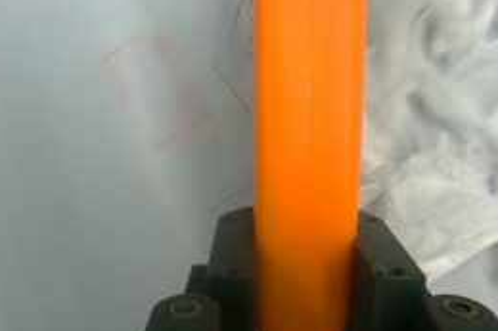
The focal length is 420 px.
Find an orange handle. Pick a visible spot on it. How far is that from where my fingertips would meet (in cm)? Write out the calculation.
Where the fingertips would meet: pixel (292, 251), depth ≈ 11.2 cm
Orange handle: pixel (309, 22), depth ≈ 7.8 cm
Ahead = object depth - fingertip depth = 7.8 - 11.2 = -3.4 cm
Right of the fingertips ≈ 0.1 cm
Down from the fingertips ≈ -4.6 cm
Straight-line distance = sqrt(ahead^2 + right^2 + down^2) = sqrt((-3.4)^2 + 0.1^2 + (-4.6)^2) = 5.7 cm
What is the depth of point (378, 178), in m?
0.165
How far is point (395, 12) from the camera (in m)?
0.171
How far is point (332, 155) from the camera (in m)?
0.084
